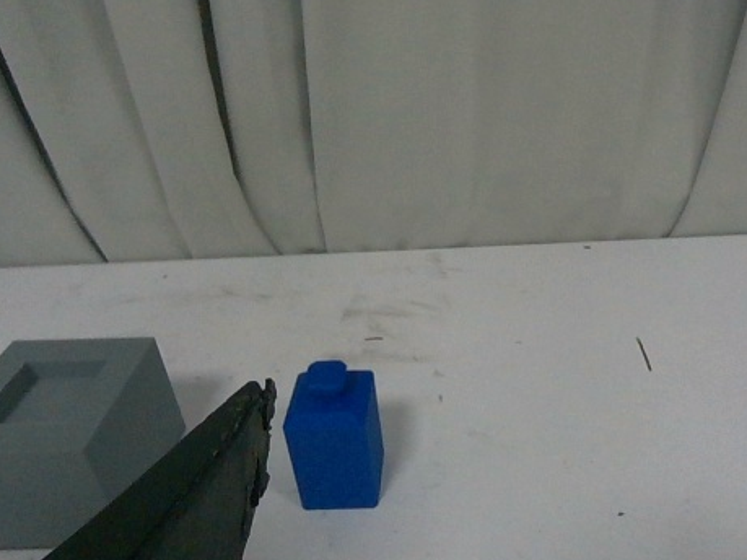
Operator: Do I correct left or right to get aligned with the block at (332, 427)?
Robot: left
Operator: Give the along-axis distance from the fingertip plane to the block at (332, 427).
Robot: 0.172 metres
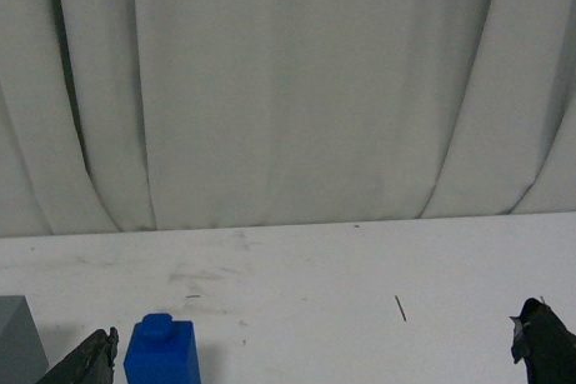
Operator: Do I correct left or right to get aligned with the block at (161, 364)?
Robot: left
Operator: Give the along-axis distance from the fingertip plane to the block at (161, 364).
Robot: 0.173 metres
